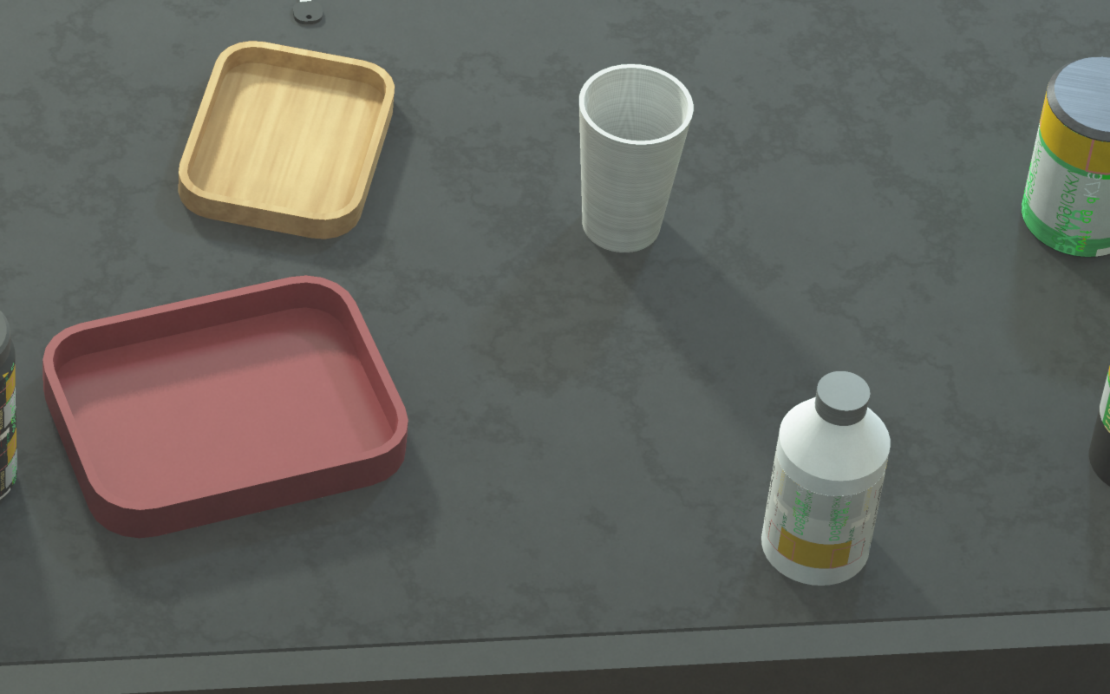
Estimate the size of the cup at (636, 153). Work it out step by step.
Actual span ≈ 11.8 cm
Edges: (636, 64), (636, 251)
Span in pixels = 251 - 64 = 187 px
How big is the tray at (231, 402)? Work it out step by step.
Actual span ≈ 19.7 cm
Edges: (62, 443), (385, 366)
Span in pixels = √((385 - 62)² + (443 - 366)²) = 332 px
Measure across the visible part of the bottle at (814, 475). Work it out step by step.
Actual span ≈ 6.3 cm
Edges: (773, 467), (881, 488)
Span in pixels = √((881 - 773)² + (488 - 467)²) = 110 px
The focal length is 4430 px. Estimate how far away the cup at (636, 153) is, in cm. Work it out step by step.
Distance = focal length × actual span / span in pixels = 4430 × 11.8 / 187 = 279.5 cm
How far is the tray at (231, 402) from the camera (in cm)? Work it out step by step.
Distance = focal length × actual span / span in pixels = 4430 × 19.7 / 332 = 262.9 cm
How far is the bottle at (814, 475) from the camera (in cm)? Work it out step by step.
Distance = focal length × actual span / span in pixels = 4430 × 6.3 / 110 = 253.7 cm
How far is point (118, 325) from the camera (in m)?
2.64
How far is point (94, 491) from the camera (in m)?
2.55
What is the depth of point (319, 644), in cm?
251.6
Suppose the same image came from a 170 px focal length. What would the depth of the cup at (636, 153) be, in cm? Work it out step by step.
Distance = focal length × actual span / span in pixels = 170 × 11.8 / 187 = 10.7 cm
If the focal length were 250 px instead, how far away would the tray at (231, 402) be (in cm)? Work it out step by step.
Distance = focal length × actual span / span in pixels = 250 × 19.7 / 332 = 14.8 cm
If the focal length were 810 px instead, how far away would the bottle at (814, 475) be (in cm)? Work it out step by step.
Distance = focal length × actual span / span in pixels = 810 × 6.3 / 110 = 46.4 cm
